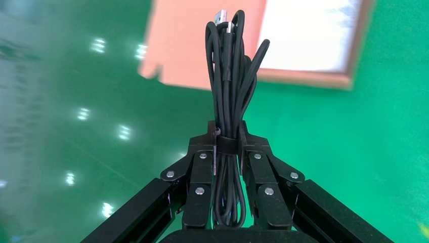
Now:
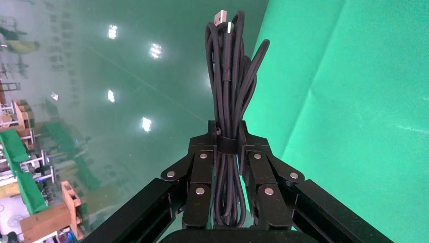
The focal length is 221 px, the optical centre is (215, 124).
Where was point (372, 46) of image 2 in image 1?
[298, 159]
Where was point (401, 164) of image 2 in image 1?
out of view
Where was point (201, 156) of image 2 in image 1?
on the gripper
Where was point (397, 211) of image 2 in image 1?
out of view
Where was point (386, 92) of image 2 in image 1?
hidden
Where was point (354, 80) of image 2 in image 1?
hidden
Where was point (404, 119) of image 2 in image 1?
hidden
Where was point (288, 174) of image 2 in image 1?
on the gripper
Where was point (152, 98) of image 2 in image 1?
[114, 197]
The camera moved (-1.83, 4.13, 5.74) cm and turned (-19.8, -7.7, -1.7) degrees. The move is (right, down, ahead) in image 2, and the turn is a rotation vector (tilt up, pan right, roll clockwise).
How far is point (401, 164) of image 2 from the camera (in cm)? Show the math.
In image 1: out of view, so can't triangulate
Estimated depth ≈ 29.2 cm
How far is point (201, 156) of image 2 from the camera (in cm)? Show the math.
In image 1: it moves with the camera, so can't triangulate
Estimated depth ≈ 12.2 cm
